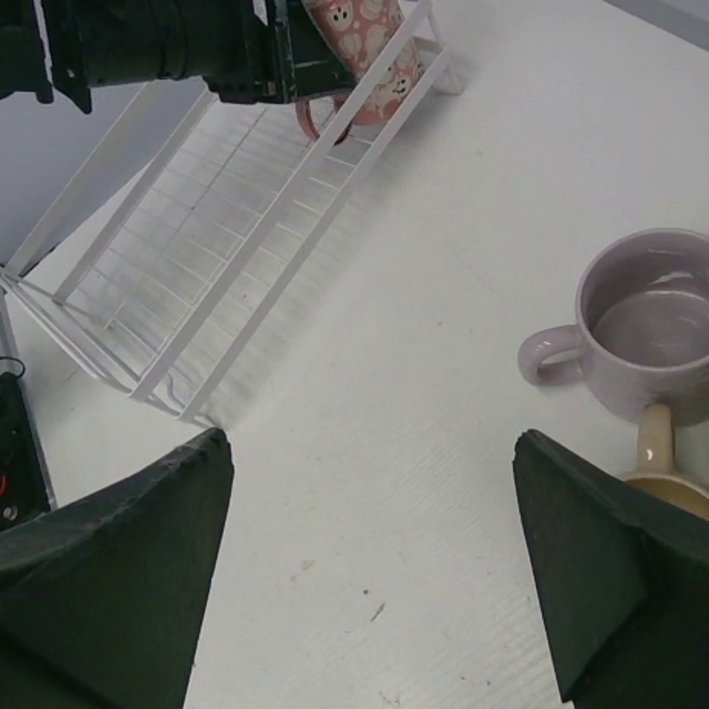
<question>In a top-to-bottom list of what's in the photo, would the lilac mug @ (660, 336) be placed ahead of the beige mug @ (657, 478)?</question>
<answer>yes</answer>
<question>Which side of the photo, bottom or top, should a crop start from so that the beige mug @ (657, 478) disappears before the lilac mug @ (660, 336)?</question>
<answer>bottom</answer>
